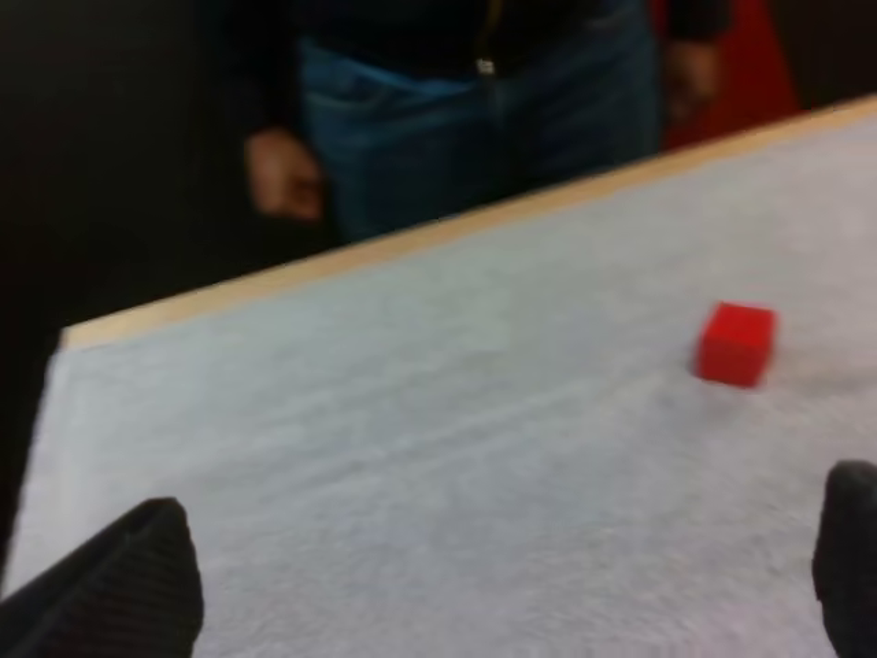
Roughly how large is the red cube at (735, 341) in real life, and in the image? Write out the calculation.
Real size ≈ 5.0 cm
Edges: (727, 384), (743, 305)
Size in the image = sqrt((743 - 727)^2 + (384 - 305)^2) = 81 px
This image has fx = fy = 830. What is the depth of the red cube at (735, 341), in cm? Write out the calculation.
Depth = focal length * real size / size in the image = 830 * 5.0 / 81 = 51.2 cm
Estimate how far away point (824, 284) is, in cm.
55.5
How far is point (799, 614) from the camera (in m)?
0.39
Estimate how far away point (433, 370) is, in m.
0.55
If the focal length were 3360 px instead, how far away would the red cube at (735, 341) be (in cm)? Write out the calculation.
Depth = focal length * real size / size in the image = 3360 * 5.0 / 81 = 207.4 cm
